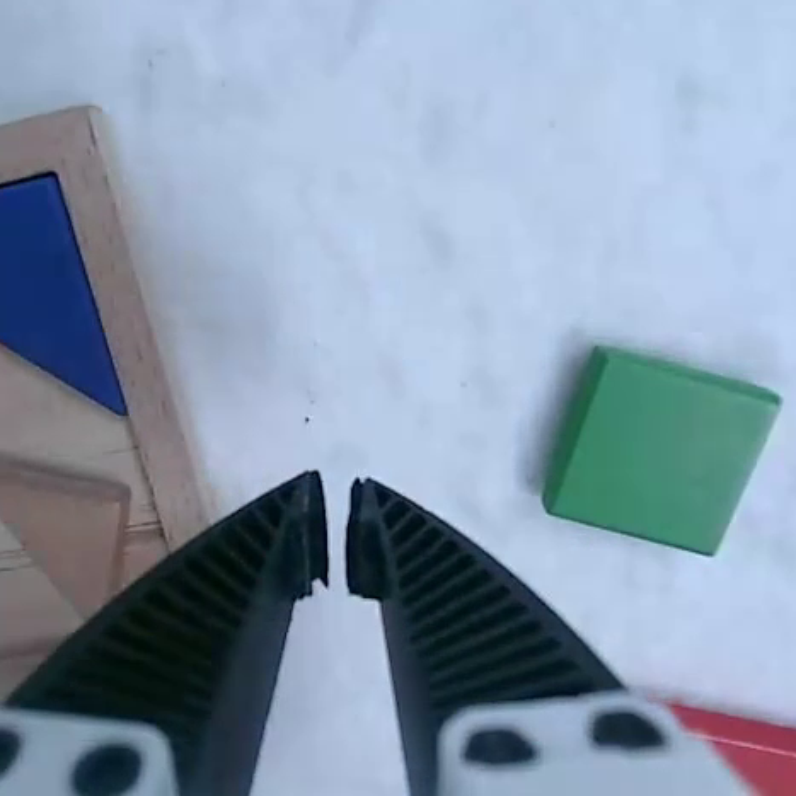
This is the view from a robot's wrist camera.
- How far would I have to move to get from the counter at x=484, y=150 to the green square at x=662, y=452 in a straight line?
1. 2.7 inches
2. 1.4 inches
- 1
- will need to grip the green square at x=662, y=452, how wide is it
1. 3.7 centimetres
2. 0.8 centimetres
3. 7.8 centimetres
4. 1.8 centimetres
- 1
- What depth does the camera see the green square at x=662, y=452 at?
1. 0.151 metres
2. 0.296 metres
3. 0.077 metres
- 1
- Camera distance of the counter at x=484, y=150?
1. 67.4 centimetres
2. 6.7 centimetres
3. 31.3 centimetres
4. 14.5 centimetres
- 4
